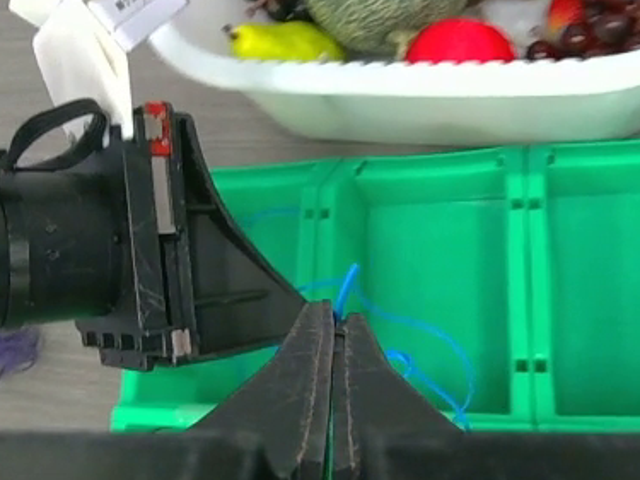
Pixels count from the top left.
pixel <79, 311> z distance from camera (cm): 24.6
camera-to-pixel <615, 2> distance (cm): 38.4
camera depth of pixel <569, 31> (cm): 39.9
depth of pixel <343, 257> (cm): 41.3
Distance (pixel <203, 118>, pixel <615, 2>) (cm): 31.4
